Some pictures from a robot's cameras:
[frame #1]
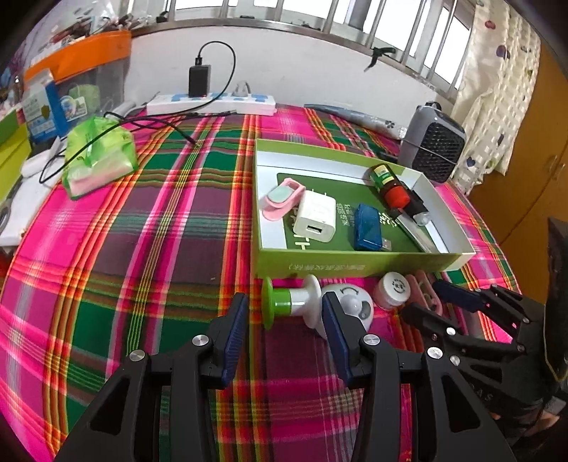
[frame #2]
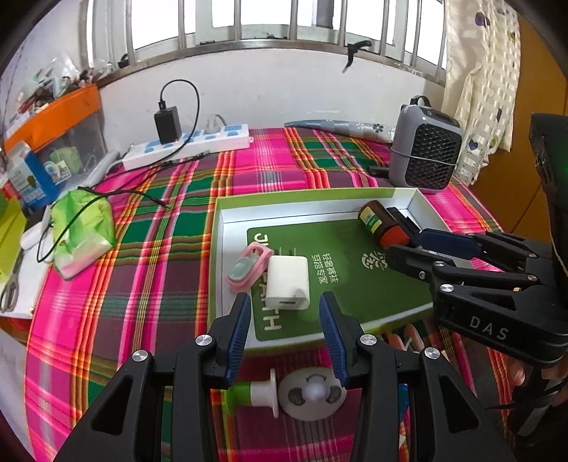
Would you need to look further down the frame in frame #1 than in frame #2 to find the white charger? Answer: No
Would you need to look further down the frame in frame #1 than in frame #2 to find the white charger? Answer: No
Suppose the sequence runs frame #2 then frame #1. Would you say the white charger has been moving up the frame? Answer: Yes
